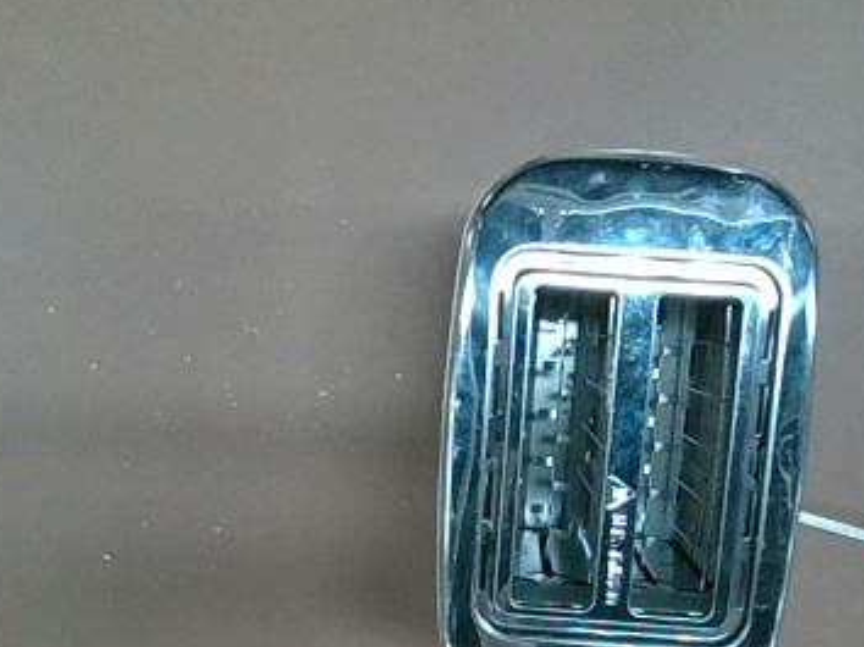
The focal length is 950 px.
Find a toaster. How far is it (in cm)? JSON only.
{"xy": [633, 467], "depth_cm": 40.0}
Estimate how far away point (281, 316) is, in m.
0.58
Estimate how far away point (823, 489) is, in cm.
58.2
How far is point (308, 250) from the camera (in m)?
0.57
